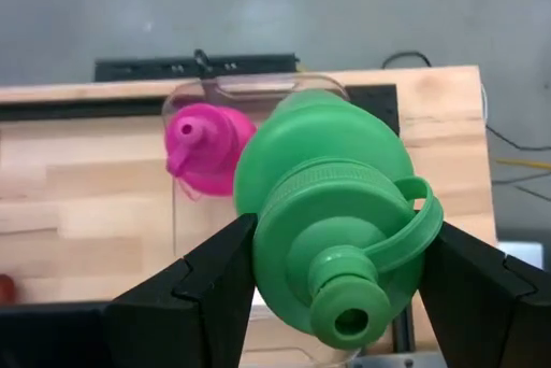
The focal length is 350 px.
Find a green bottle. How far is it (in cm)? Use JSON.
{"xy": [325, 223], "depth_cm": 8.9}
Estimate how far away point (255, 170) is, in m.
0.123
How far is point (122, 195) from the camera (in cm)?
40.8
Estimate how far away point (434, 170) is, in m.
0.421
